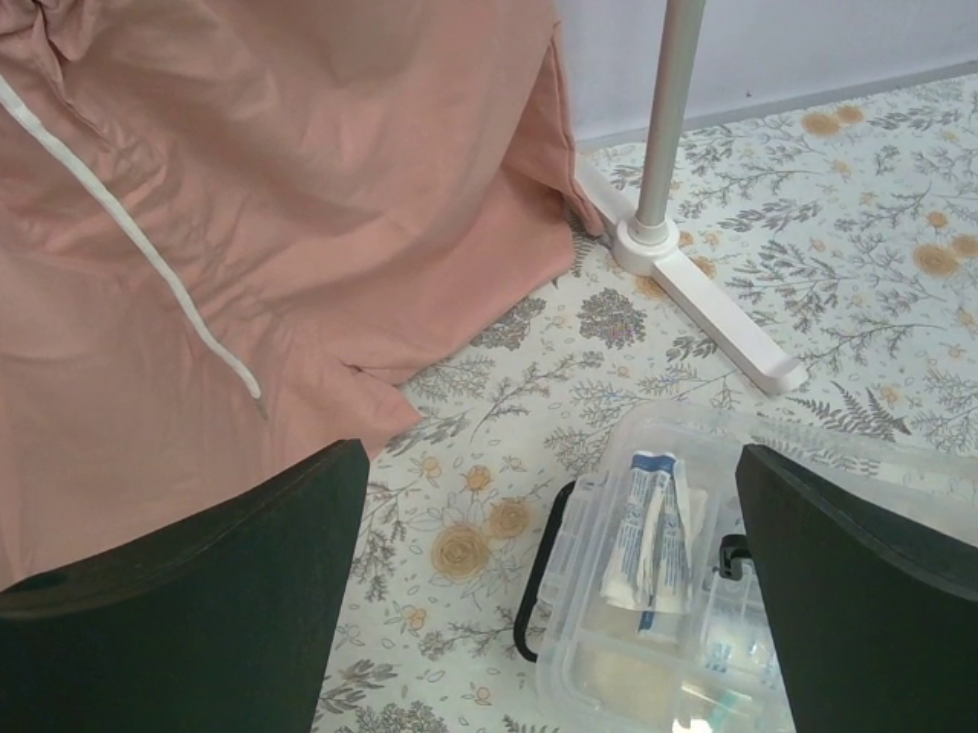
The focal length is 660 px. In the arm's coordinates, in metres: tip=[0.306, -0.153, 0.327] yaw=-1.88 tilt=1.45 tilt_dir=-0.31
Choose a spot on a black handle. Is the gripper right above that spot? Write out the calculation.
Black handle: at (521, 645)
Spot straight below the gripper: (549, 632)
Error right in the image: about -0.017 m
Error up in the image: about 0.017 m
Image right, in the arm's axes = (cos(yaw), sin(yaw)) = (cos(-1.88), sin(-1.88)) = (-0.304, -0.953)
Image up, in the arm's axes = (-sin(yaw), cos(yaw)) = (0.953, -0.304)
Move = error right * image right + error up * image up = -0.017 * (-0.304, -0.953) + 0.017 * (0.953, -0.304) = (0.021, 0.011) m
Target = tip + move = (0.306, -0.153) + (0.021, 0.011) = (0.327, -0.142) m
Distance to move = sqrt(0.021^2 + 0.011^2) = 0.024 m
Lined up (within 0.02 m)? 0.024 >= 0.02, so no
